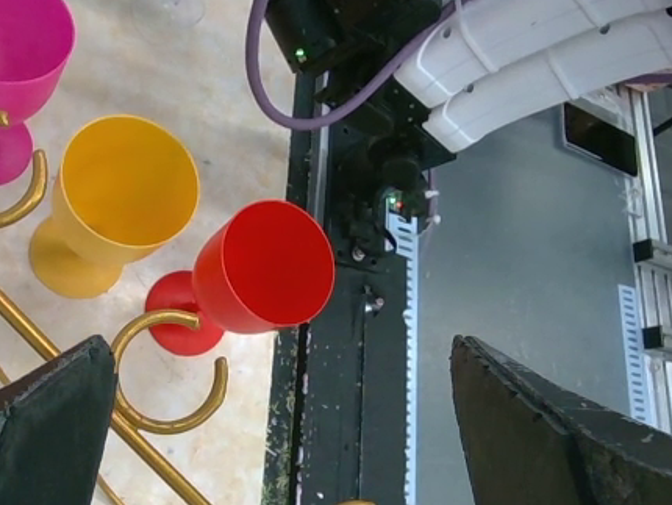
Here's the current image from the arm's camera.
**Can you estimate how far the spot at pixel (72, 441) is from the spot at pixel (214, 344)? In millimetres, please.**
around 412 mm

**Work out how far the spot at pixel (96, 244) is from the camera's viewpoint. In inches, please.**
around 14 in

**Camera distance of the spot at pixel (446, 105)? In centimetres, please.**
around 49 cm

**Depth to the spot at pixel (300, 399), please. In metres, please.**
around 0.56 m

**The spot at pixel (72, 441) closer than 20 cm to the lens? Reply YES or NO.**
YES

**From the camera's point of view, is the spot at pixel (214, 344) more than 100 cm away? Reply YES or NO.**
NO

